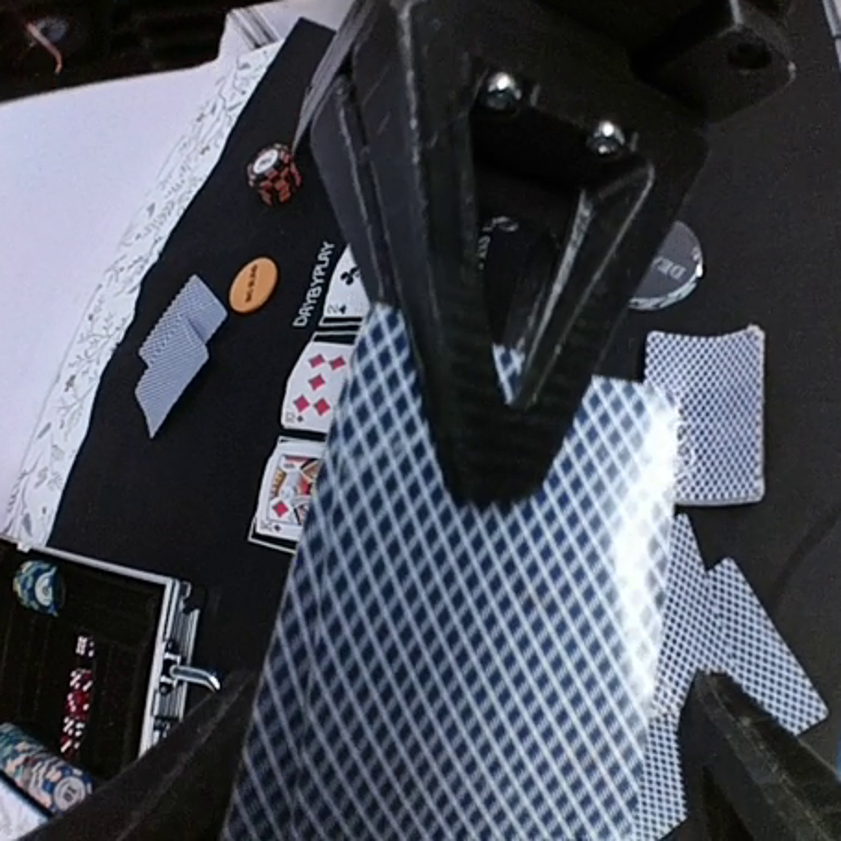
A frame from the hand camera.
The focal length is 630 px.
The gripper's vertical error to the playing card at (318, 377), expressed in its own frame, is 7.7 centimetres down.
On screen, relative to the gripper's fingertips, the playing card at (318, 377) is higher.
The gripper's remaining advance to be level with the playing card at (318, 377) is 30.0 centimetres.
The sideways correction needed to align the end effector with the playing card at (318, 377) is 10.3 centimetres left.
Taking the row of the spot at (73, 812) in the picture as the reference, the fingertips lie above it.
